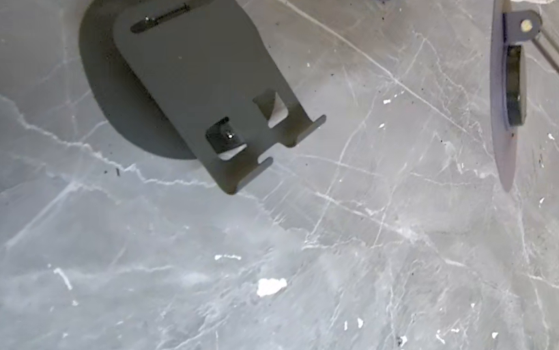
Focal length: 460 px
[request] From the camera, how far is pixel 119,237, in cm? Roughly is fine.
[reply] Pixel 119,237 sits about 22 cm away.
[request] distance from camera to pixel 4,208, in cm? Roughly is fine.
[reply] Estimated at 21 cm.
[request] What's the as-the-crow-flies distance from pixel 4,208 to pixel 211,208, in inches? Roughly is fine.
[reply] Around 3 in, point to point.
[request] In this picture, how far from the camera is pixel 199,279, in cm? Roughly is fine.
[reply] Its depth is about 23 cm.
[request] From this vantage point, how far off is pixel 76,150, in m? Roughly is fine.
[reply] 0.22 m, roughly.
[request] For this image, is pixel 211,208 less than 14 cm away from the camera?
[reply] nope
